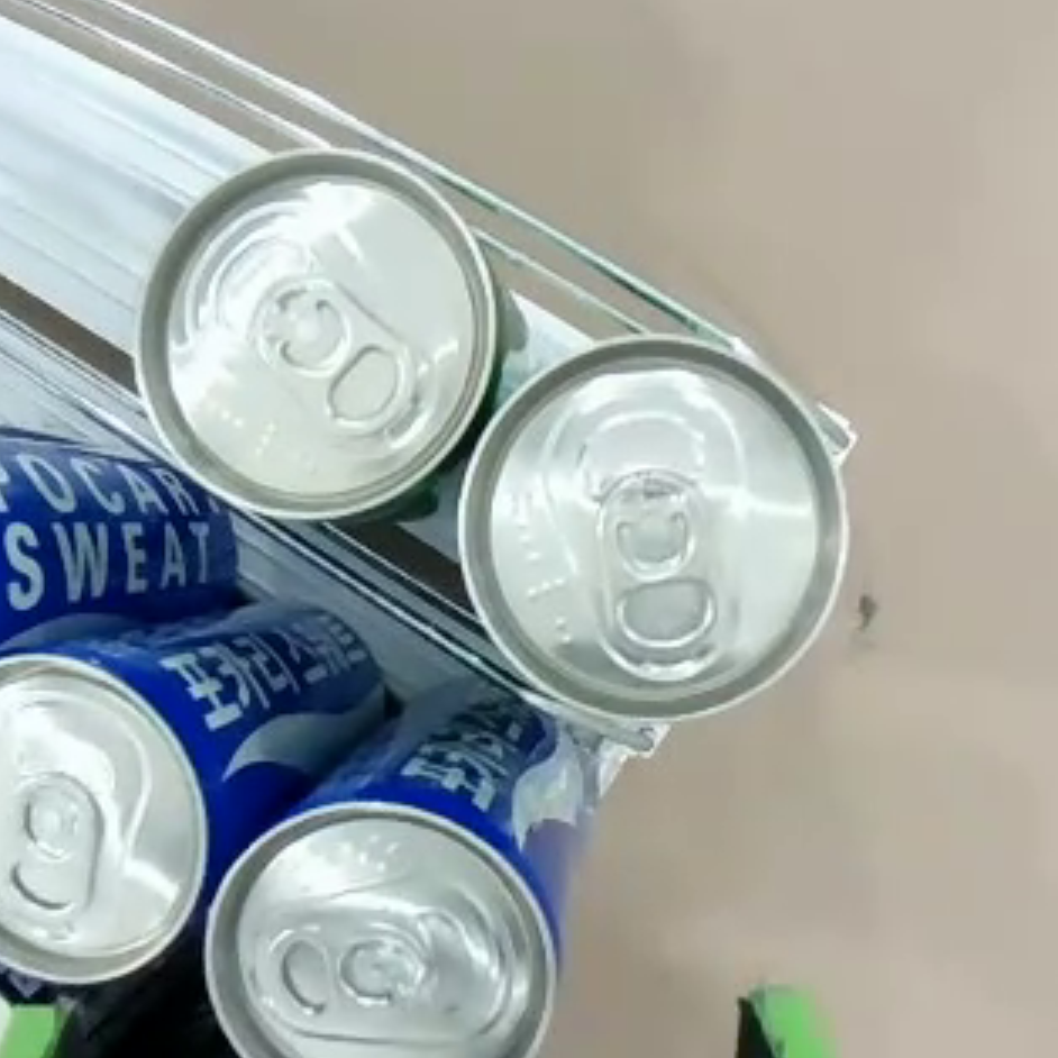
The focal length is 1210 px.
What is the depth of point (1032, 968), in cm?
29.3
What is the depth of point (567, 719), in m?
0.296
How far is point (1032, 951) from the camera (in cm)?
29.2
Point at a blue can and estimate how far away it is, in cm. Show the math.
Location: (385, 935)
Opposite edges: (234, 869), (561, 937)
Size in pixels = sqrt((561 - 234)**2 + (937 - 869)**2) = 334 px
True size ~ 4.8 cm
Distance from the camera = focal length * true size / size in pixels = 1210 * 4.8 / 334 = 17.4 cm
